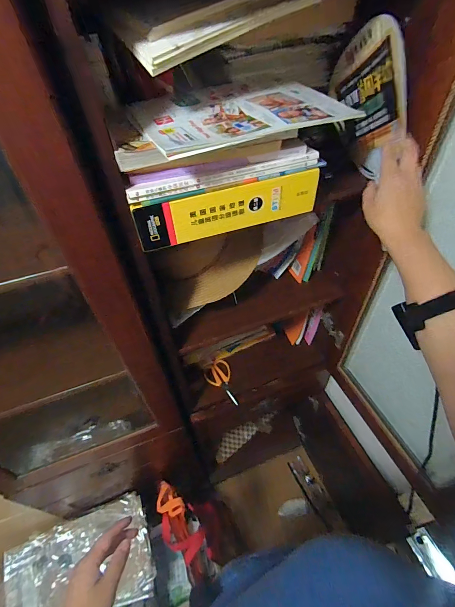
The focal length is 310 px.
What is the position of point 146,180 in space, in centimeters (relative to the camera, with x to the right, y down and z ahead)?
(-10.3, -15.7, 39.8)

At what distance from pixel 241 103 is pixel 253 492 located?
1464mm

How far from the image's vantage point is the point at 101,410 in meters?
1.560

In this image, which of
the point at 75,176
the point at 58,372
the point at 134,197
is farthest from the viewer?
the point at 58,372

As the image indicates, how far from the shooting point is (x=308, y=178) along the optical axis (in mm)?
449

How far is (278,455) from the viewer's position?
1.461 m

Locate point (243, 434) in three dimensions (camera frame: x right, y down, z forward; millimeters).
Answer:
(75, 603, 1446)

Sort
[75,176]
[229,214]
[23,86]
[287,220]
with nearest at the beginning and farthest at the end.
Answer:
[23,86]
[75,176]
[229,214]
[287,220]

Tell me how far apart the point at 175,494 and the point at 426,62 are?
1261 mm

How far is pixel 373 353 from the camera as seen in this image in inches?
32.08

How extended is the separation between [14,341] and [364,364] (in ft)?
3.104

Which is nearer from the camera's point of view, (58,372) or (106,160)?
(106,160)

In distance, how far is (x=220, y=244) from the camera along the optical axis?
64.1cm

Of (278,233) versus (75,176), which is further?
(278,233)

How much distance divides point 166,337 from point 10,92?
17.20 inches

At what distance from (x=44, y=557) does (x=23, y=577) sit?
3.58 inches

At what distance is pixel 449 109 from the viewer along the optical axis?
1.337 ft

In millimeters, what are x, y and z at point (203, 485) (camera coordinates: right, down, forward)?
(-103, 775, 1335)

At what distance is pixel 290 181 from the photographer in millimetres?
442

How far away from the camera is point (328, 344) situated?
894 mm

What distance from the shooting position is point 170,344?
25.07 inches

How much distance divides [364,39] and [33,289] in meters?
0.968
